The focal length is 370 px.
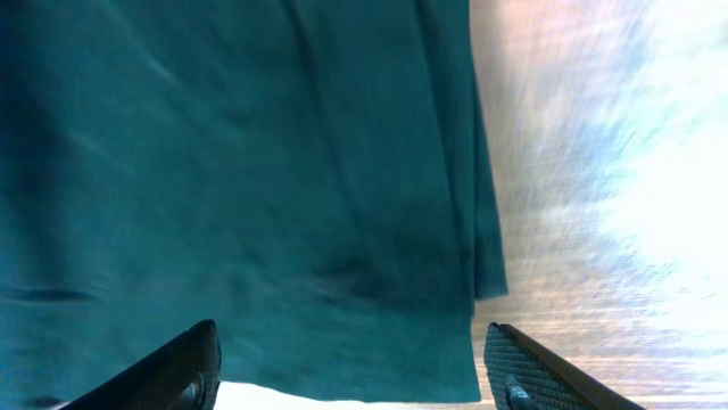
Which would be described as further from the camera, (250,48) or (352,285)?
(352,285)

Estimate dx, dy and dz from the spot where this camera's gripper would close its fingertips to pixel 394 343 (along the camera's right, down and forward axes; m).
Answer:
(0.014, 0.021, 0.052)

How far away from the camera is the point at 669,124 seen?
3.68 inches

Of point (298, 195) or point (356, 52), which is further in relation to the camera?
point (298, 195)

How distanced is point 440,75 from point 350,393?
144 millimetres

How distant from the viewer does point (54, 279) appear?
0.161 m

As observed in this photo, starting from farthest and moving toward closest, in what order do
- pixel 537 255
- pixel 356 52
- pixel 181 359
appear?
1. pixel 537 255
2. pixel 356 52
3. pixel 181 359

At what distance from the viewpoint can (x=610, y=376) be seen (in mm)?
141

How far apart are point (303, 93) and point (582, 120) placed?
7.6 centimetres

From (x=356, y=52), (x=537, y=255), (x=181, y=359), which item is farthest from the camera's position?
(x=537, y=255)

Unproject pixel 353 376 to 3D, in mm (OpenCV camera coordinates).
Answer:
(-3, 76, 163)

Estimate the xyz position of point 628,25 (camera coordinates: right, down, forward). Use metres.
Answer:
(0.062, -0.041, 0.084)

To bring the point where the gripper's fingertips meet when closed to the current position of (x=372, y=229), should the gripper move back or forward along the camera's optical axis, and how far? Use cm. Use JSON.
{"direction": "forward", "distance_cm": 2.7}

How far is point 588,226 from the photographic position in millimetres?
111

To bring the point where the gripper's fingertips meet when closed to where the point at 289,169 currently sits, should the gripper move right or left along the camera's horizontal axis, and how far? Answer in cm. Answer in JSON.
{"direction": "left", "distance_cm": 2.2}

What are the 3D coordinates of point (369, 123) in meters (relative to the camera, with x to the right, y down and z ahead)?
(0.002, -0.023, 0.104)

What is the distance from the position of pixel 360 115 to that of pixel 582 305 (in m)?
0.100

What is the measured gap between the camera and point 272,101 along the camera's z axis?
10.7 centimetres

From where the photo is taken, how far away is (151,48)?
107 mm

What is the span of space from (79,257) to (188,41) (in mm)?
110

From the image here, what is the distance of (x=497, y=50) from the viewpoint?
92 millimetres

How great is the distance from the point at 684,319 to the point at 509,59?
0.107 meters

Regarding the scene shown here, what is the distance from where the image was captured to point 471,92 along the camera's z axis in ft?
0.317

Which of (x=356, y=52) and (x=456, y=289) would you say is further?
(x=456, y=289)

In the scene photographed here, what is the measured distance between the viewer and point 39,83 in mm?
121

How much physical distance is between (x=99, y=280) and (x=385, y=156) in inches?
5.42

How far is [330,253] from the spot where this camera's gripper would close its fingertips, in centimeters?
4.2
